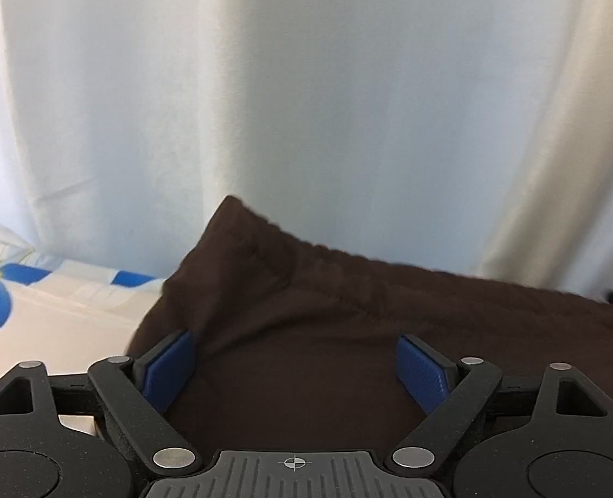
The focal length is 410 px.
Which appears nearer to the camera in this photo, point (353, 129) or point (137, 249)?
point (353, 129)

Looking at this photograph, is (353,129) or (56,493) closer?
(56,493)

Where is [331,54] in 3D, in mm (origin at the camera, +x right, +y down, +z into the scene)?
(16, -120, 230)

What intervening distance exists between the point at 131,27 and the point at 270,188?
0.151 m

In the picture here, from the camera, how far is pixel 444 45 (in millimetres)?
221

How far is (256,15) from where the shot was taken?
21.5 cm

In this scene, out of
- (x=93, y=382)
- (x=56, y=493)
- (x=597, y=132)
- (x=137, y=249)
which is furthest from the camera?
(x=137, y=249)

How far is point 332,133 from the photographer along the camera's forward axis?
0.849ft

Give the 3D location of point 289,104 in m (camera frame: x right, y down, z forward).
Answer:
(-0.010, -0.092, 0.248)

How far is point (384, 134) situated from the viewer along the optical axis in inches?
10.15

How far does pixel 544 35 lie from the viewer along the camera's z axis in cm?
20.0

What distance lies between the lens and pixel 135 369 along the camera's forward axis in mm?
98

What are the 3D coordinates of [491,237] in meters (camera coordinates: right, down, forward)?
(0.140, -0.008, 0.282)

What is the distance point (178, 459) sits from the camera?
0.196ft

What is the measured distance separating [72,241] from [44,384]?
0.910ft

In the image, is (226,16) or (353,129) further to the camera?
(353,129)

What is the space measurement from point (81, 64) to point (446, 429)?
0.300 metres

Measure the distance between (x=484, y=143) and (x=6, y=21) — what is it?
1.197ft

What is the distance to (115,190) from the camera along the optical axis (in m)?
0.289

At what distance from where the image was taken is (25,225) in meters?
0.302

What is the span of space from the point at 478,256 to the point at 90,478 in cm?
29.8

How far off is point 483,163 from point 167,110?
8.72 inches

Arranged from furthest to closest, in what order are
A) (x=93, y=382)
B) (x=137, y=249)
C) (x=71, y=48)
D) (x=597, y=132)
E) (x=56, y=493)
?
(x=137, y=249), (x=71, y=48), (x=597, y=132), (x=93, y=382), (x=56, y=493)
